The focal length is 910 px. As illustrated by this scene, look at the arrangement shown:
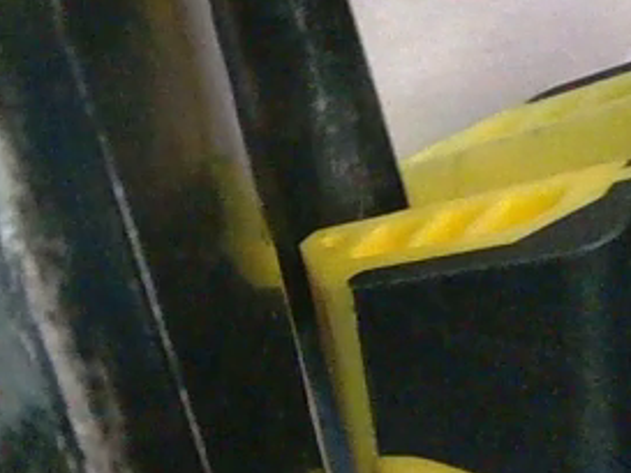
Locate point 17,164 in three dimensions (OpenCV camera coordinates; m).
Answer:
(-0.017, -0.004, 0.049)

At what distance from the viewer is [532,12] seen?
0.628 feet

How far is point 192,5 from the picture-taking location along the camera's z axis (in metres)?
0.07

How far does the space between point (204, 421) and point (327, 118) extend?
110 millimetres

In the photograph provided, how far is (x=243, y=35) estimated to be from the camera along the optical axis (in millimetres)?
159

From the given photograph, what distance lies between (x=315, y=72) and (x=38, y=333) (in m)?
0.12

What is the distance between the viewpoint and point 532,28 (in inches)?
7.55

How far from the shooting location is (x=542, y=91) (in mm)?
193

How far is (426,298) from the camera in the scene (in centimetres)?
11.4

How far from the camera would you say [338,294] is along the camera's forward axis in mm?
124

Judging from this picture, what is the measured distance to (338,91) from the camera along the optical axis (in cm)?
16.4

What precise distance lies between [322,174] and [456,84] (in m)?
0.04

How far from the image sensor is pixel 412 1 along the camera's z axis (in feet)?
0.59

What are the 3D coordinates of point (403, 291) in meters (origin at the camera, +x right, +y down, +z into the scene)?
(0.011, 0.007, 0.116)

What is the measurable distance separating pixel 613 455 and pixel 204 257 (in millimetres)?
67

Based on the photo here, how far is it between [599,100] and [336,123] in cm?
4.5

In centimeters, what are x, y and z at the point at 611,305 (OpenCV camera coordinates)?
(3.2, 0.7, 10.2)
